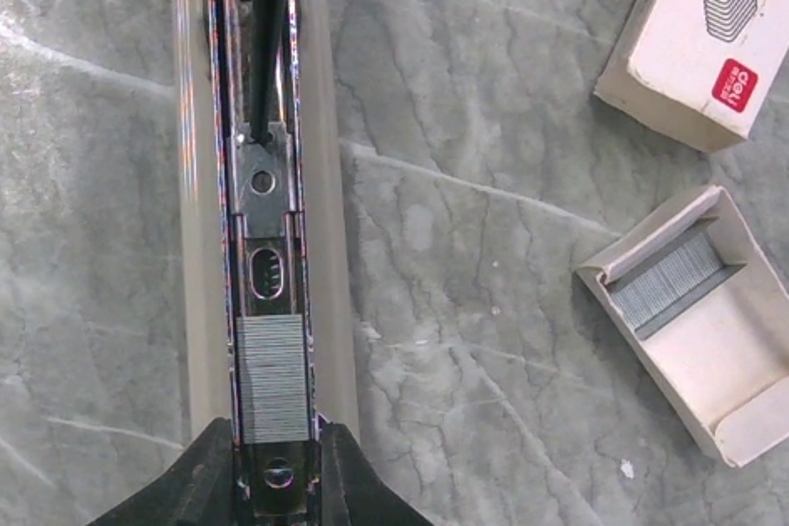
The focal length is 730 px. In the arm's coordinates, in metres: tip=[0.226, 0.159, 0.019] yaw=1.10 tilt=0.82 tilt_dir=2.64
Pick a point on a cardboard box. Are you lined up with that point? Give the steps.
Cardboard box: at (709, 29)
Going straight down, the gripper lands at: (278, 442)
Gap right in the picture ≈ 0.087 m
Gap up in the picture ≈ 0.082 m
Picture right, in the arm's axes = (cos(yaw), sin(yaw)) = (cos(1.10), sin(1.10)) = (0.454, 0.891)
Picture up, in the arm's axes = (-sin(yaw), cos(yaw)) = (-0.891, 0.454)
Move = gap right · picture right + gap up · picture up = 0.087 · (0.454, 0.891) + 0.082 · (-0.891, 0.454) = (-0.034, 0.115) m
New position = tip + move = (0.226, 0.159) + (-0.034, 0.115) = (0.192, 0.274) m
Length of the move = √((-0.034)² + 0.115²) = 0.120 m
Lined up (within 0.02 m)? 0.120 ≥ 0.02, so no
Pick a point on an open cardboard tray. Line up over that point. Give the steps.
Open cardboard tray: at (756, 372)
Going straight down, the gripper lands at: (278, 442)
Gap right in the picture ≈ 0.107 m
Gap up in the picture ≈ 0.013 m
Picture right, in the arm's axes = (cos(yaw), sin(yaw)) = (cos(1.10), sin(1.10)) = (0.454, 0.891)
Picture up, in the arm's axes = (-sin(yaw), cos(yaw)) = (-0.891, 0.454)
Move = gap right · picture right + gap up · picture up = 0.107 · (0.454, 0.891) + 0.013 · (-0.891, 0.454) = (0.037, 0.101) m
New position = tip + move = (0.226, 0.159) + (0.037, 0.101) = (0.263, 0.260) m
Length of the move = √(0.037² + 0.101²) = 0.108 m
Lined up before the move (within 0.02 m)? 0.108 ≥ 0.02, so no
